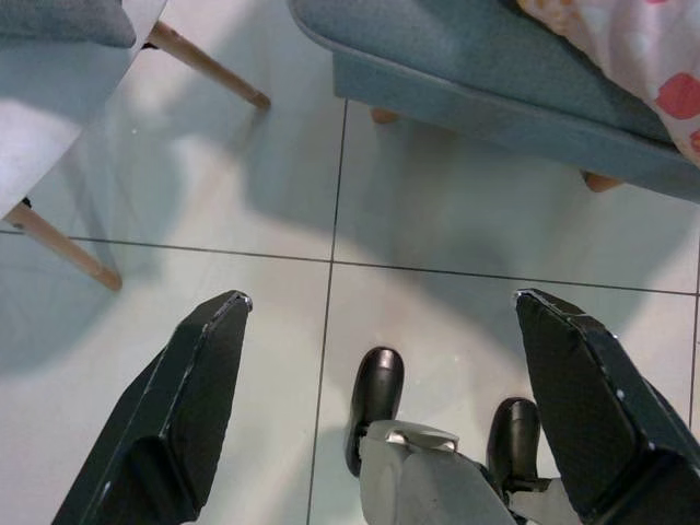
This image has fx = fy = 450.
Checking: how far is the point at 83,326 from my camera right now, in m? The point at 83,326 lies at roughly 0.707 metres from the camera.
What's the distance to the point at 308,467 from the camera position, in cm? Measured from the camera, the point at 308,467 is 68.0 centimetres away.
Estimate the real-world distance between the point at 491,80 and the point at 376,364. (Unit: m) The segment joining the point at 491,80 and the point at 376,364 has a length of 0.444 metres.
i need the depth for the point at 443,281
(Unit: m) The depth of the point at 443,281 is 0.704 metres.
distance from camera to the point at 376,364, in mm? Along the camera's viewing axis, the point at 376,364 is 670 millimetres out.
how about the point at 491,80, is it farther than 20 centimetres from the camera Yes.
